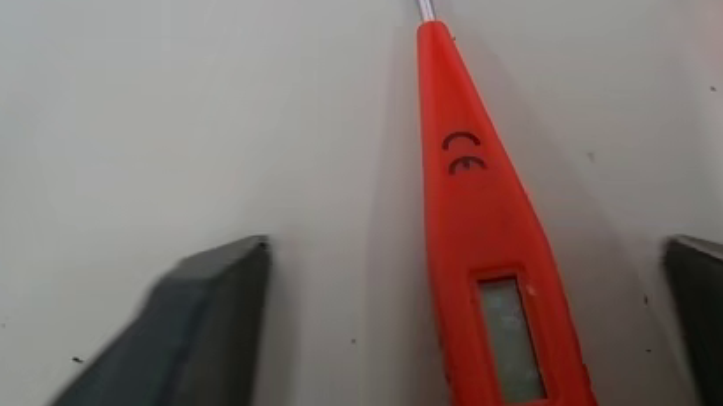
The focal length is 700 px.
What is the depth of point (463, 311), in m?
0.092
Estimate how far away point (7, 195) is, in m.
0.112
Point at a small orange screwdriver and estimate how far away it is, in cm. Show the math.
Location: (481, 276)
Endpoints: (435, 320), (564, 284)
Span in pixels = √((564 − 435)² + (320 − 284)²) = 134 px
Actual span ≈ 1.8 cm
Depth = focal length × actual span ÷ span in pixels = 700 × 1.8 ÷ 134 = 9.4 cm
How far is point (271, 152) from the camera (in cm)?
11.4
